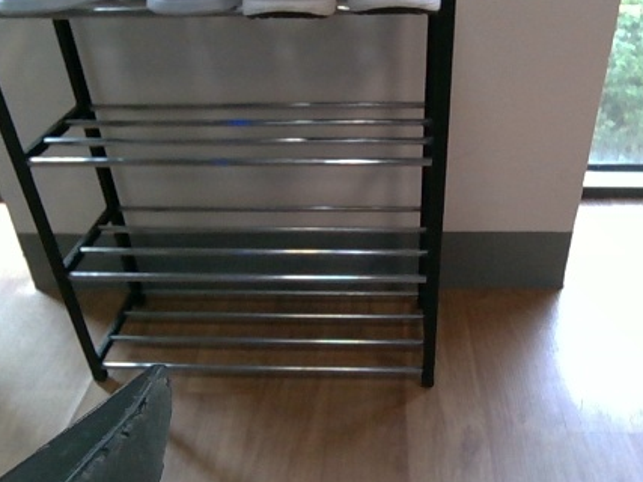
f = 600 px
At what distance from the camera does the spot at pixel (633, 143) appear? Give it in centimetres. 118.6 cm
Judging from the image, how far is the spot at pixel (592, 332) from the spot at pixel (633, 143)? Give it in centimetres. 52.4 cm
How much greater is the camera distance to the spot at pixel (592, 332) than to the spot at pixel (460, 475)? Give it in centimetres. 18.6 cm
how far is the spot at pixel (509, 451) from the spot at pixel (616, 270) in real life
Give it in centimetres. 45.3 cm
Going by depth from the camera, is the spot at pixel (441, 33) the nearer one relative to the spot at pixel (544, 466)? yes
Give me the range from the camera to the spot at pixel (616, 270). Give it in centimetres. 99.0 cm
is the spot at pixel (509, 451) further away than 40 cm from cam yes
